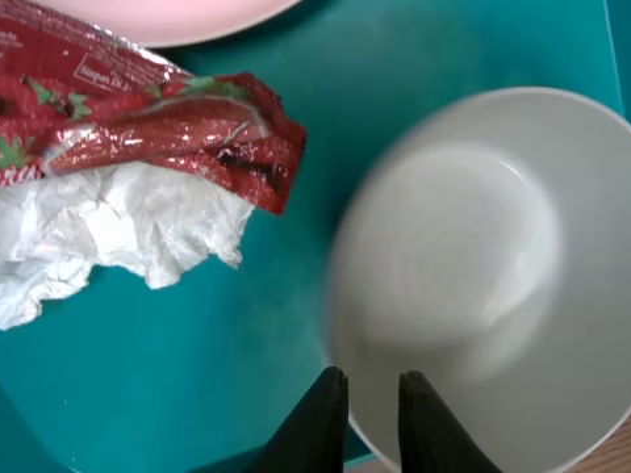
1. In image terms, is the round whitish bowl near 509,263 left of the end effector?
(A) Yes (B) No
B
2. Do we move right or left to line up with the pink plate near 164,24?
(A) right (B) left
B
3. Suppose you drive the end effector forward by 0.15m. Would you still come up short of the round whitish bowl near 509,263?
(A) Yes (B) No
B
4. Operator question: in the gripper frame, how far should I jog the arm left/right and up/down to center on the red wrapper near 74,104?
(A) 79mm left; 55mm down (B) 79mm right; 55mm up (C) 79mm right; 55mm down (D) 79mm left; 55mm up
D
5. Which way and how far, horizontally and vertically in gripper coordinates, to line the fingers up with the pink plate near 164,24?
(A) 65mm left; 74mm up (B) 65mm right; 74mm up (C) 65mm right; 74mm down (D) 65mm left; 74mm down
A
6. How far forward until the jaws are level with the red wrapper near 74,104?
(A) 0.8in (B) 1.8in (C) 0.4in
B
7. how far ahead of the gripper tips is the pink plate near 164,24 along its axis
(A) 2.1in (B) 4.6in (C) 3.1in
C
